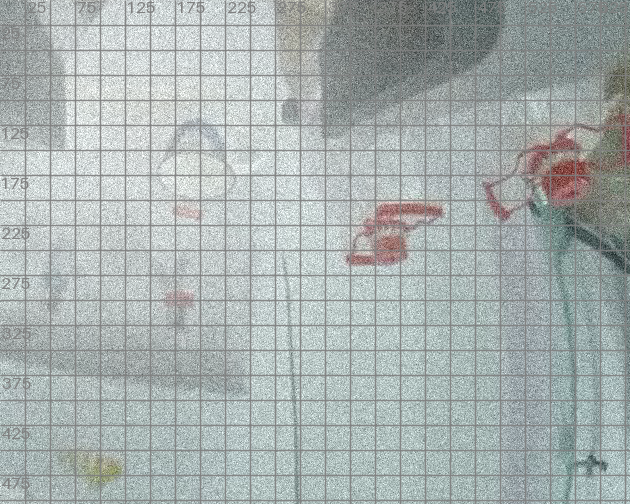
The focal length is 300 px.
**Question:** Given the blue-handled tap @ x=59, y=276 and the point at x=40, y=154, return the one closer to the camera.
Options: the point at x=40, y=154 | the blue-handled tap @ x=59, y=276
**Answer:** the blue-handled tap @ x=59, y=276

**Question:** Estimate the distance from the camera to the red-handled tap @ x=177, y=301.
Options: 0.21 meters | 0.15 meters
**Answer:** 0.21 meters

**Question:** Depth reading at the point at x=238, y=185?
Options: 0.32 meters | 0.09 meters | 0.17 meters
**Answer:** 0.32 meters

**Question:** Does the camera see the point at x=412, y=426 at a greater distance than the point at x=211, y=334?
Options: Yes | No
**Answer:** Yes

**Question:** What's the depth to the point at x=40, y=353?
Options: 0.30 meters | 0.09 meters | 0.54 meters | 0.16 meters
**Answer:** 0.16 meters

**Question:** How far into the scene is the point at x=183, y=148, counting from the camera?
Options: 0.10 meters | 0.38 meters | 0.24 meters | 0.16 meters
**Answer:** 0.24 meters

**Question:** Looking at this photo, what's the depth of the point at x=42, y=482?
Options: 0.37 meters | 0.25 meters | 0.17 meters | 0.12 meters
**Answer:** 0.12 meters

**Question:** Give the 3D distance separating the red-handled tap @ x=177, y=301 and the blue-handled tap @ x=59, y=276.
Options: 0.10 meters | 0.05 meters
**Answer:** 0.10 meters

